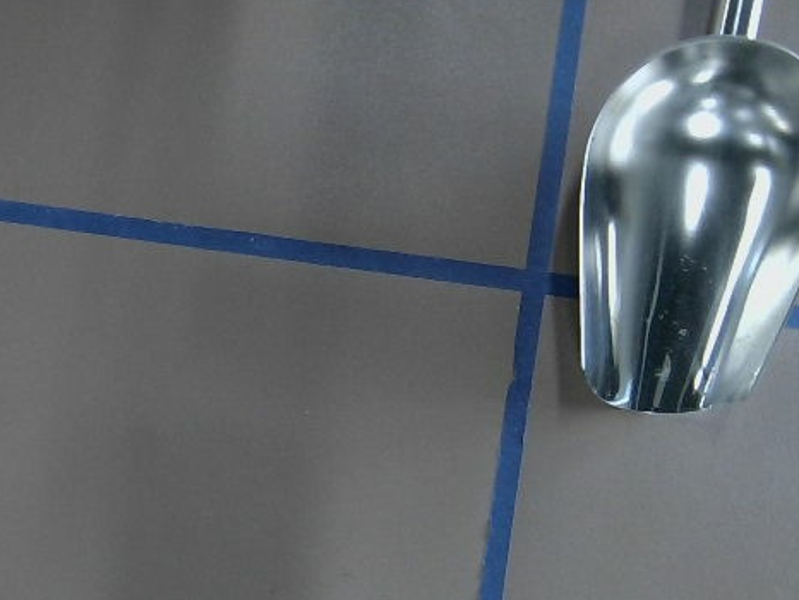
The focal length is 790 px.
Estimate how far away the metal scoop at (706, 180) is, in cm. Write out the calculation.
Actual size ≈ 17.4 cm
Edges: (634, 408), (759, 18)
Apparent size = √((759 − 634)² + (408 − 18)²) = 410 px
Depth = focal length × actual size ÷ apparent size = 790 × 17.4 ÷ 410 = 33.5 cm
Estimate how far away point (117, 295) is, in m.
0.36
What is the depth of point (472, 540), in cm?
34.1
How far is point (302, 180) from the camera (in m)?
0.35
